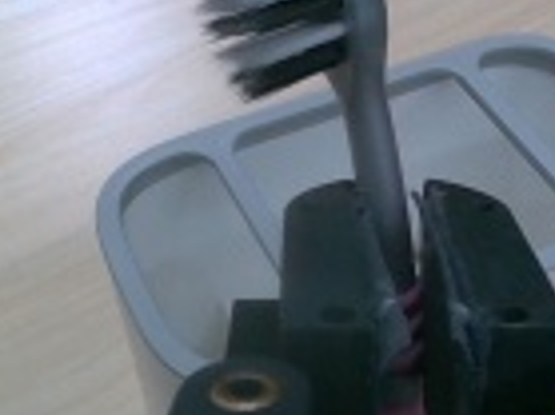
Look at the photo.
Find the distance between the point at (x=245, y=369) and the camera. (in cm) Leave out the unit.
7.5
What's the camera depth reading for the point at (x=21, y=241)? (in cm) Leave out the unit.
34.9
In this picture, how far from the camera is the point at (x=5, y=1)? (in cm) Leave out the unit.
45.3
how far is the point at (x=533, y=133) from the point at (x=217, y=157) in real life
(in cm) Leave out the unit.
8.6
